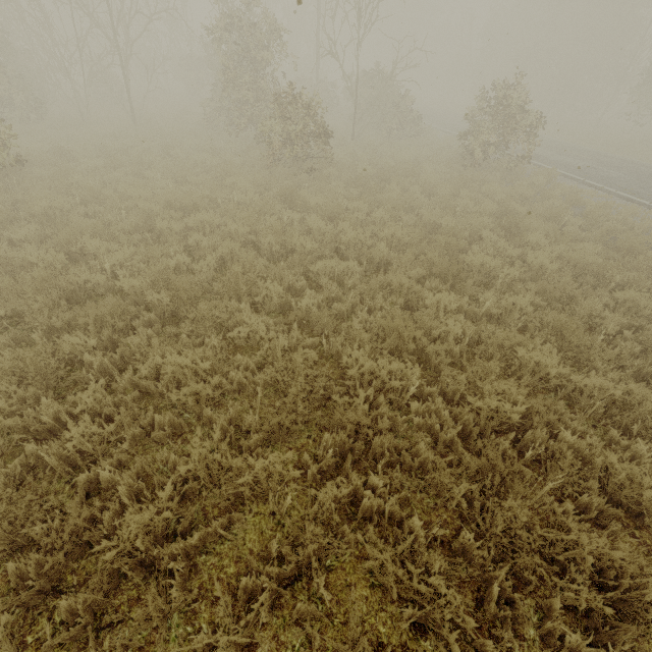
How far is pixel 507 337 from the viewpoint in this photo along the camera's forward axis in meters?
4.91

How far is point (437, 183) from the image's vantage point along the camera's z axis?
11.9m

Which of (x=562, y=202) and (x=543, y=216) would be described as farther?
(x=562, y=202)

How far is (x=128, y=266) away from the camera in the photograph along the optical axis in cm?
625

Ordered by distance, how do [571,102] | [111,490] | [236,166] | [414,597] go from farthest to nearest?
1. [571,102]
2. [236,166]
3. [111,490]
4. [414,597]

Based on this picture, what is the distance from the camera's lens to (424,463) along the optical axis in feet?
11.7

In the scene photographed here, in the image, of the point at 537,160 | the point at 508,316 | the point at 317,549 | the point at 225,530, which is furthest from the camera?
the point at 537,160

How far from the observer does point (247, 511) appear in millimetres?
3029

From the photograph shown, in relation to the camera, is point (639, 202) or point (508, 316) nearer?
point (508, 316)

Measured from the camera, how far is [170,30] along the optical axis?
25375mm

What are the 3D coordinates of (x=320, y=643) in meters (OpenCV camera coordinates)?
(-0.04, 2.46, 2.53)

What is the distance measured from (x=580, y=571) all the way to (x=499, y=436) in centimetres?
142

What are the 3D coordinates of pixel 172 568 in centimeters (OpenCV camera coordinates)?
(-133, 211, 283)

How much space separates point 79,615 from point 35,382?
2572mm

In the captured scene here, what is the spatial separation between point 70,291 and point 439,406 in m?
5.90

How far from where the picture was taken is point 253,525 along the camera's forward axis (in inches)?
123

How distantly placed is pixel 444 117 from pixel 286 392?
101 feet

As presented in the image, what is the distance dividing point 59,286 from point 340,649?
240 inches

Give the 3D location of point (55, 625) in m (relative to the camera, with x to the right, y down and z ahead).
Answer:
(-2.08, 2.30, 2.51)

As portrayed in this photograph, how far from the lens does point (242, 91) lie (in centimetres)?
1302

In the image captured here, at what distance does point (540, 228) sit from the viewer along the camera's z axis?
845cm

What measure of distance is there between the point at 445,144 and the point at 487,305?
582 inches

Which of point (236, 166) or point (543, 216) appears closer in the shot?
point (543, 216)
